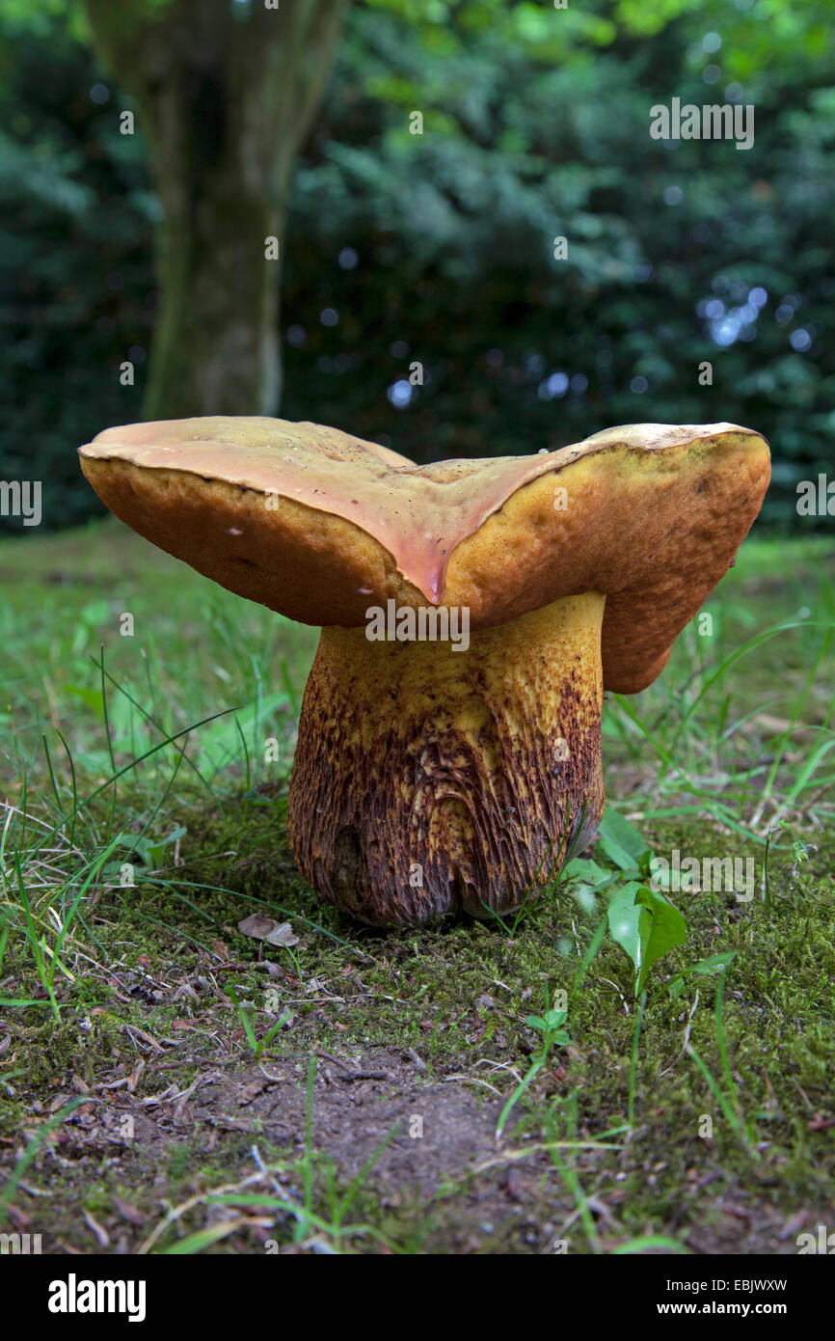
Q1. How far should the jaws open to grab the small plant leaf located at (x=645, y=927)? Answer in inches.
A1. 0.6 inches

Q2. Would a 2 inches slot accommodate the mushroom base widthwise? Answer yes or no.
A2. no

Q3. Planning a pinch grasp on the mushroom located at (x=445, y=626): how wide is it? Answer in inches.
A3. 5.4 inches

